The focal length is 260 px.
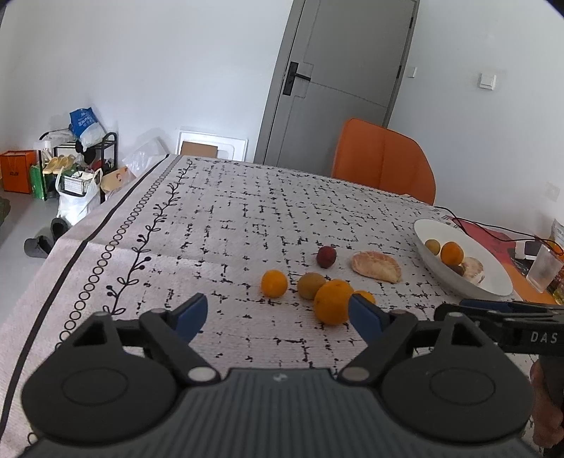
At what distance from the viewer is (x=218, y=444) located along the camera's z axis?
3.7 centimetres

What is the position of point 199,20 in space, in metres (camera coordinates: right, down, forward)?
(-0.518, -1.390, 1.207)

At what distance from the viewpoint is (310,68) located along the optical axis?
147.1 cm

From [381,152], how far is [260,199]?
68.3 centimetres

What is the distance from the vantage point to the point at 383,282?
0.295 meters

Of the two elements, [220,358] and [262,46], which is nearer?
[220,358]

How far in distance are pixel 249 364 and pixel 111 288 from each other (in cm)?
13.3

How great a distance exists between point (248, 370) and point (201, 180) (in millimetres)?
405

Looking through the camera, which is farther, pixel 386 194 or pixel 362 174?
pixel 362 174

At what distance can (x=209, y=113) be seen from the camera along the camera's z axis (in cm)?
157.3

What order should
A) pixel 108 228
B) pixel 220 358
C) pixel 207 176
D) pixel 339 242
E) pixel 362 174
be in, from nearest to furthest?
pixel 220 358 → pixel 108 228 → pixel 339 242 → pixel 207 176 → pixel 362 174

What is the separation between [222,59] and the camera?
4.544ft

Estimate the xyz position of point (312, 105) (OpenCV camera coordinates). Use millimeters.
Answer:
(223, -876, 1614)

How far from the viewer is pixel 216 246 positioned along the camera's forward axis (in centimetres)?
27.7

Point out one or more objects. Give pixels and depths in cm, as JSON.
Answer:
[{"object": "worktop", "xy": [226, 226], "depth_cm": 31.2}]

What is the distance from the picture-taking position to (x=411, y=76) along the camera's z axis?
1.412 meters

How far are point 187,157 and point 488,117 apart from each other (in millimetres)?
1286

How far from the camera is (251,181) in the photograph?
0.468m
